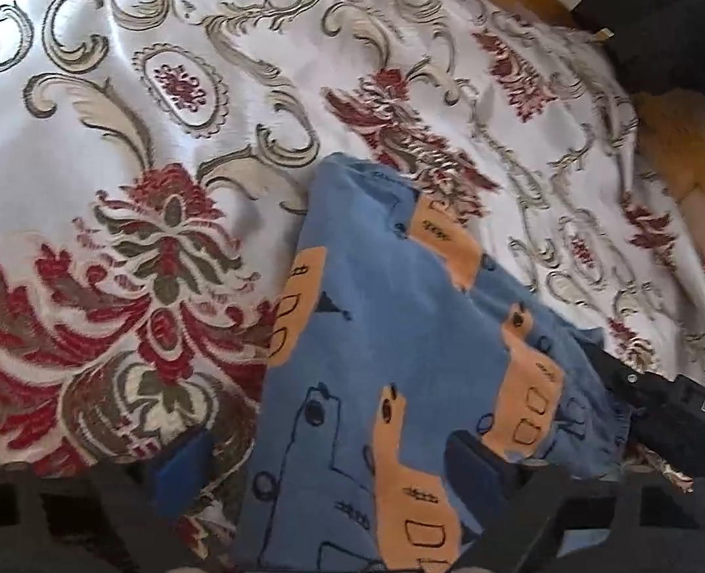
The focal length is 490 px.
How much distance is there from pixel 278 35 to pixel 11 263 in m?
0.310

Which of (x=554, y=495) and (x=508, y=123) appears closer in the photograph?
(x=554, y=495)

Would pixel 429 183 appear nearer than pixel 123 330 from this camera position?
No

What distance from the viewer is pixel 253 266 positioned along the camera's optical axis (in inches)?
8.19

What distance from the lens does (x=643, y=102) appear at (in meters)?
0.747

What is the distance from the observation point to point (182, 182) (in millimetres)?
207

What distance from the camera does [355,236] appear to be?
0.211 m

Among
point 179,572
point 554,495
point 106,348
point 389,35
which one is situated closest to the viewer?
point 179,572

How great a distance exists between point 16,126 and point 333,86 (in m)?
0.274

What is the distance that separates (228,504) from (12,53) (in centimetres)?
21.5

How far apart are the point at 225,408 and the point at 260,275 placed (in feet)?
0.220

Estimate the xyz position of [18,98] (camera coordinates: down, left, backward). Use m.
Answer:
(-0.084, 0.142, -0.163)

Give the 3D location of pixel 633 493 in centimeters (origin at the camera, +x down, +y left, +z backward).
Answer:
(3.8, -5.4, -7.5)

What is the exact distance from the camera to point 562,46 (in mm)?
626

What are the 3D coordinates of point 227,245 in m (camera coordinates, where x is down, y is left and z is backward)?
(-0.018, 0.054, -0.206)

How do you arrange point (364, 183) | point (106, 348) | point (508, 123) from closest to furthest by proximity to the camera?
1. point (106, 348)
2. point (364, 183)
3. point (508, 123)

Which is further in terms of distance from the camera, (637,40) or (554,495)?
(637,40)

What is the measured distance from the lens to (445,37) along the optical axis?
484 mm

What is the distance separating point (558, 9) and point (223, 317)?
0.875m

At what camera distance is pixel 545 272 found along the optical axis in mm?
388

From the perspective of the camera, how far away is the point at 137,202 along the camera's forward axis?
0.187 metres

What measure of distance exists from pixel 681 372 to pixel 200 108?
1.612 ft

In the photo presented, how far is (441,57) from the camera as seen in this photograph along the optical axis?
0.487 m
